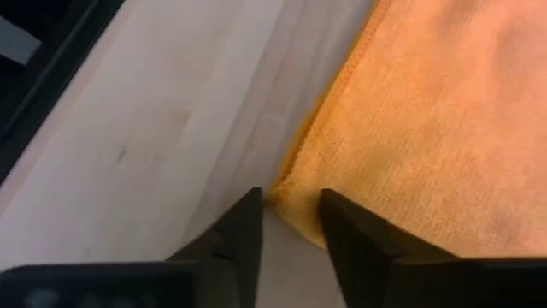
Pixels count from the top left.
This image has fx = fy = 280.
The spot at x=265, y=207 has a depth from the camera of 103 mm.
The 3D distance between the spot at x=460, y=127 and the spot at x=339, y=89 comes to 54 mm.
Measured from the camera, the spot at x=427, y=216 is 106 mm away.
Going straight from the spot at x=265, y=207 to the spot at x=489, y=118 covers 105 mm.
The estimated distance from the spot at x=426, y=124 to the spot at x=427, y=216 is 38 mm.
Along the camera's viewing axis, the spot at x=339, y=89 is 115 mm out.
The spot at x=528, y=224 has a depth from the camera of 109 mm.
